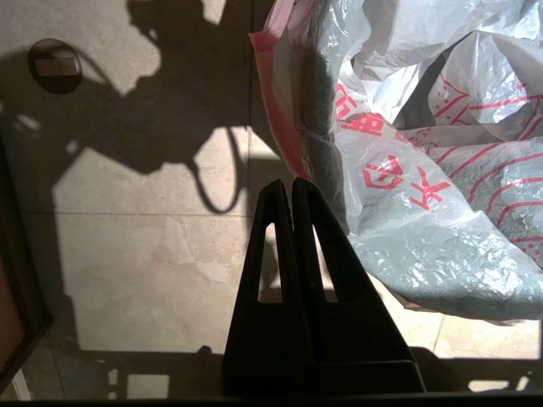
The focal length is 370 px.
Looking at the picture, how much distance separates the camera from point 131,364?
2.017ft

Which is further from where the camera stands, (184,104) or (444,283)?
(184,104)

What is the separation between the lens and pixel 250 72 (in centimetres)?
42.8

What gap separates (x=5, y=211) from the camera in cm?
46.5

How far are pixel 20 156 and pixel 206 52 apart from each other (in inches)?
10.74

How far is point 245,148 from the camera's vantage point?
46.8 cm

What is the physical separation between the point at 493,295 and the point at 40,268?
0.564 m

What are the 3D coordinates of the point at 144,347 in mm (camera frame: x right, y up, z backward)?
(-211, -240, -601)

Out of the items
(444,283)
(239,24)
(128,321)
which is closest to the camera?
(444,283)

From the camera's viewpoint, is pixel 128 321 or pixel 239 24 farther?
pixel 128 321

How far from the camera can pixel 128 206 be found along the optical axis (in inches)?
19.45

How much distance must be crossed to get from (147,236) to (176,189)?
3.42 inches

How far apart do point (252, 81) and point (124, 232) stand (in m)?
0.271

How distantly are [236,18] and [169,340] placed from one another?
0.485 m

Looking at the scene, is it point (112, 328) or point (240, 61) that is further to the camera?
point (112, 328)

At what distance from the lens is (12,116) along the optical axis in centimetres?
43.4

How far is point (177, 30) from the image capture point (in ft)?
1.317

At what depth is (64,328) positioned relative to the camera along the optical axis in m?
0.572

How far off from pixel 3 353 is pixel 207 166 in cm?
36.1

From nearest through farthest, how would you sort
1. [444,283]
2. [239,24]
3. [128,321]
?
[444,283] → [239,24] → [128,321]

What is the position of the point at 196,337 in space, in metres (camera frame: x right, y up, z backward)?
(-0.123, -0.218, -0.594)

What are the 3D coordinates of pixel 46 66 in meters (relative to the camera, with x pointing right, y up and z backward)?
(-0.258, 0.156, -0.412)

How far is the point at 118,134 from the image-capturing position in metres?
0.449
